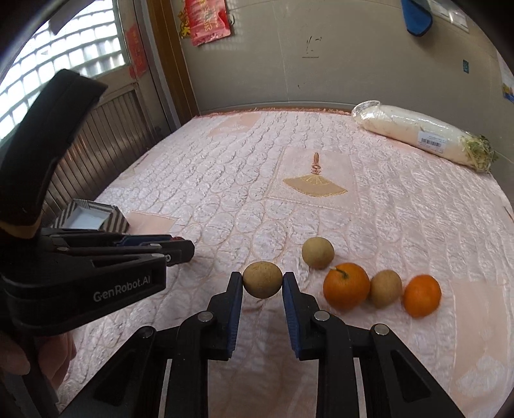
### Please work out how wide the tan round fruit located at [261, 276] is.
~0.023 m

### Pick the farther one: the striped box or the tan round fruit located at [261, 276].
the striped box

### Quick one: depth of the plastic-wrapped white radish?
~0.255 m

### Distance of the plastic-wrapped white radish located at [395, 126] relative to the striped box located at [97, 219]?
~0.545 m

